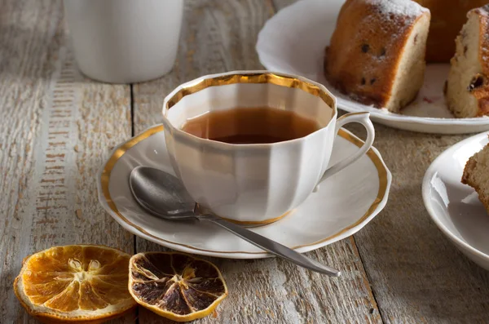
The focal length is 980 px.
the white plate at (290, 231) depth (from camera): 49.9cm
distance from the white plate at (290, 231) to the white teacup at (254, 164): 4.7cm
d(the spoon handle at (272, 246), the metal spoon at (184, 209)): 5.9cm
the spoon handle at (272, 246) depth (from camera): 47.3cm
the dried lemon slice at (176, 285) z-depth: 46.3cm
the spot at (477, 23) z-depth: 65.8cm
